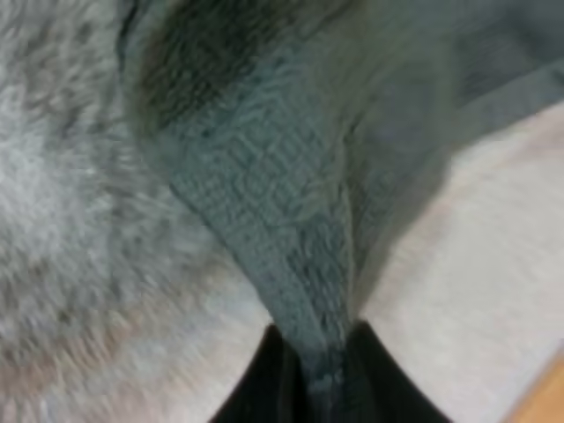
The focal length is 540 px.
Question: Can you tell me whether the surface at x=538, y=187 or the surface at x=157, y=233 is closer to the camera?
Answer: the surface at x=157, y=233

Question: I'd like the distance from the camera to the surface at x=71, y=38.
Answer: 12.3 cm

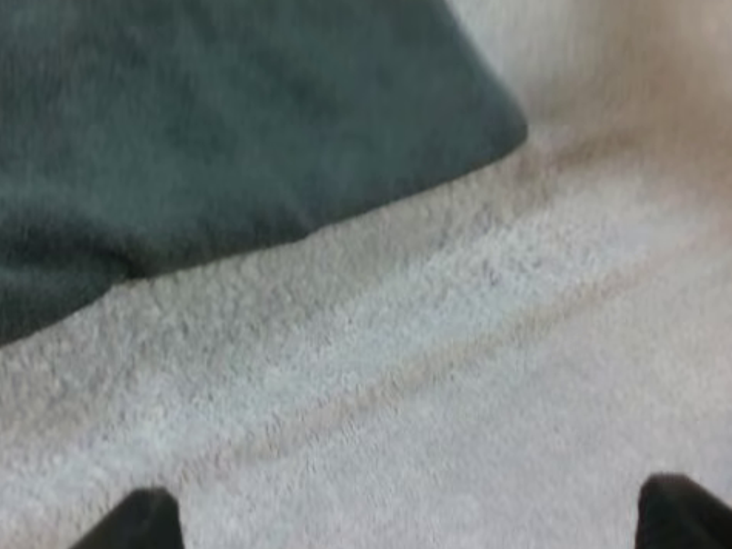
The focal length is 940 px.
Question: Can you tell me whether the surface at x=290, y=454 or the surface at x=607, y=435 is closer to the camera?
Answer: the surface at x=290, y=454

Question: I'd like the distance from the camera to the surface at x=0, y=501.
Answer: 29.0 cm

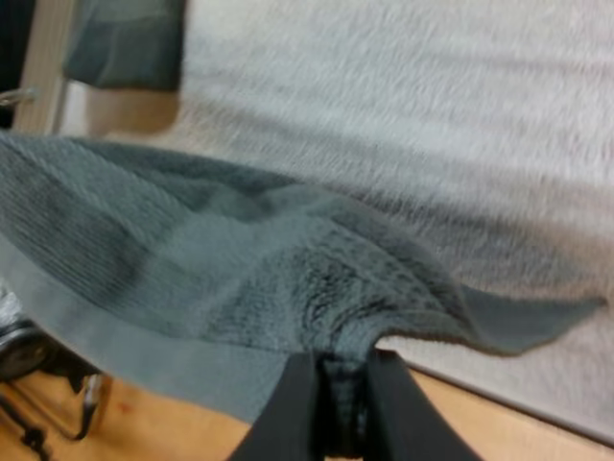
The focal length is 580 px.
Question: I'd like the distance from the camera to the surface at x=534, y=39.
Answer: 36.8 cm

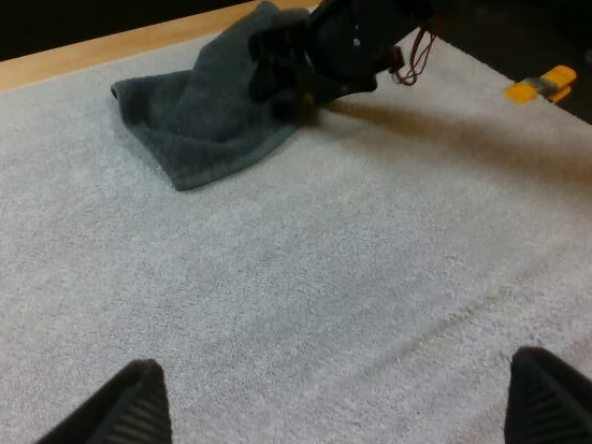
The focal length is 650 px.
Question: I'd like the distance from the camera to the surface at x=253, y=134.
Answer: 60.4 cm

